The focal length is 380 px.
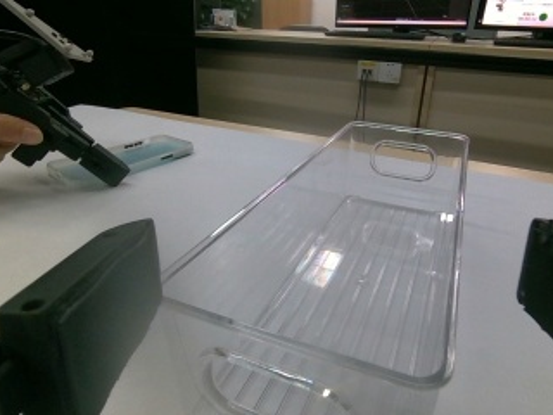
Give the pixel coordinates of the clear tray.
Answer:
(346, 260)

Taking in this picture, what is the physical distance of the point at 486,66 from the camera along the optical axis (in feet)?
3.785

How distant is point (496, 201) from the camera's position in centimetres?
35.0

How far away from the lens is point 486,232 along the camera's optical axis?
300mm

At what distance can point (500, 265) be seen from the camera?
260 millimetres

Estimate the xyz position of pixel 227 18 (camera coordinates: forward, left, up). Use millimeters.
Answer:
(2159, 277, 1080)

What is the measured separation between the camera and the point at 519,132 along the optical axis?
1.347m

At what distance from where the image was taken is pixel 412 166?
34.5 cm

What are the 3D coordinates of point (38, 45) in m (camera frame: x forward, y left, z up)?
(0.325, 0.196, 0.134)

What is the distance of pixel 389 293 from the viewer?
23.8 centimetres

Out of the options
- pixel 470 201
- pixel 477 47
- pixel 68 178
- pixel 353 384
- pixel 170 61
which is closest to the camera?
pixel 353 384

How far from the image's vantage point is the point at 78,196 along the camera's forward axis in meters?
0.370

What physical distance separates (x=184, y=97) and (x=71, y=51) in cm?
118.6

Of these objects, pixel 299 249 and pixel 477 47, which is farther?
pixel 477 47

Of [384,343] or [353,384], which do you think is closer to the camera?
[353,384]

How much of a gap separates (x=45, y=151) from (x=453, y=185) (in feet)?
1.186

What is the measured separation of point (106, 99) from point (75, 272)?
1.322 metres

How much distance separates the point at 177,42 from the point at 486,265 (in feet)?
4.500
